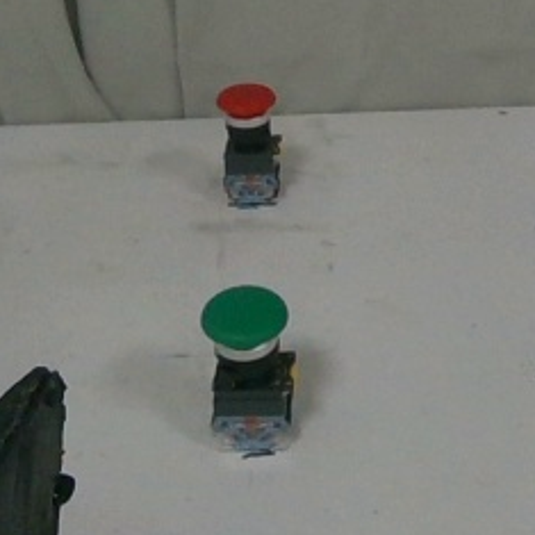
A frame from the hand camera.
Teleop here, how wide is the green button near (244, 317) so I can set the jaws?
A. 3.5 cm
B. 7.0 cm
A

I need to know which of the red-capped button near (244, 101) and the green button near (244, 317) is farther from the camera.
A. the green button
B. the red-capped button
B

